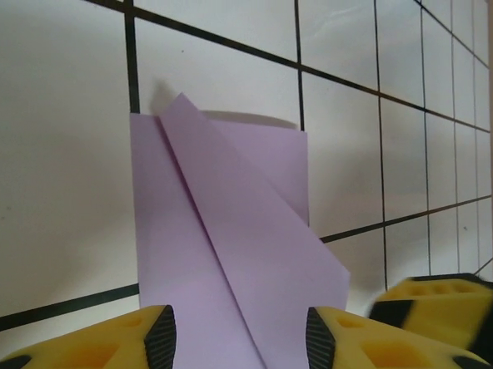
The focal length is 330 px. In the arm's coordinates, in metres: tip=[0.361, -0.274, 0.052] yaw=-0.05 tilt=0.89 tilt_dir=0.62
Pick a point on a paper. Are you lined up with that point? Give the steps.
Paper: at (231, 253)
Where the gripper would land if it went straight down: (161, 294)
Gap right in the picture: about 0.030 m
Gap up in the picture: about 0.015 m
Picture right, in the arm's axes = (cos(yaw), sin(yaw)) = (cos(-0.05), sin(-0.05)) = (0.999, -0.050)
Picture up, in the arm's axes = (-sin(yaw), cos(yaw)) = (0.050, 0.999)
Move = gap right * picture right + gap up * picture up = 0.030 * (0.999, -0.050) + 0.015 * (0.050, 0.999) = (0.031, 0.013) m
Goal = tip + move = (0.361, -0.274) + (0.031, 0.013) = (0.392, -0.261) m
Distance to move = sqrt(0.031^2 + 0.013^2) = 0.034 m
Lined up (within 0.02 m)? 0.034 >= 0.02, so no
